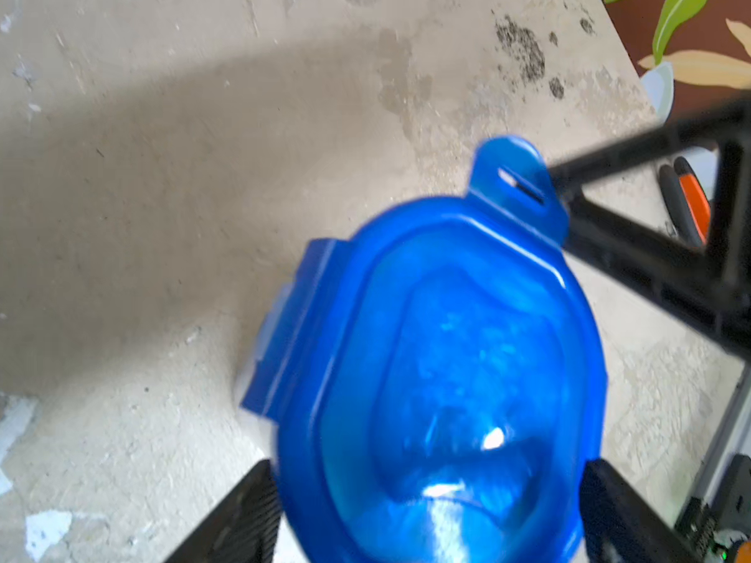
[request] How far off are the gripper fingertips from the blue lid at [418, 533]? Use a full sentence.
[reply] The gap between the jaw tips and the blue lid at [418, 533] is about 12 mm.
